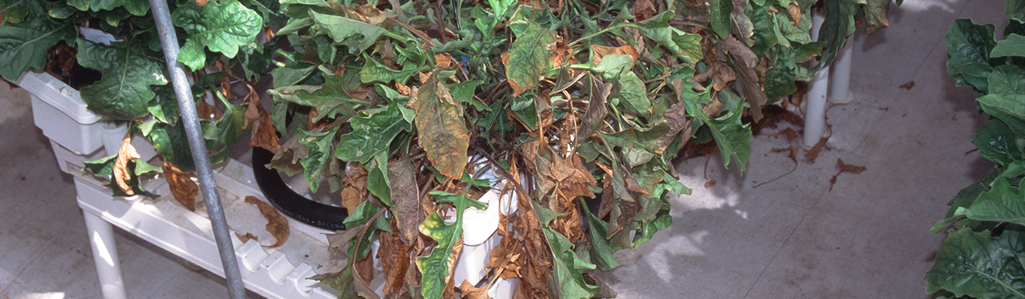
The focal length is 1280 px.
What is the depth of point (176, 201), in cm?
270.7
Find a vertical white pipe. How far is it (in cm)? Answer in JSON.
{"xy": [816, 97], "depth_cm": 317.5}
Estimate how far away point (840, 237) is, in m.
3.012
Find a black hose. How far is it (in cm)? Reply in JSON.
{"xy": [292, 197], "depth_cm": 267.9}
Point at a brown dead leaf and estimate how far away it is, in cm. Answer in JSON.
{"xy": [259, 124], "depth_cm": 259.0}
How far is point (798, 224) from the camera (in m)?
3.079
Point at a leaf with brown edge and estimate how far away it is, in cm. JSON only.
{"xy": [441, 127], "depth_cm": 209.1}
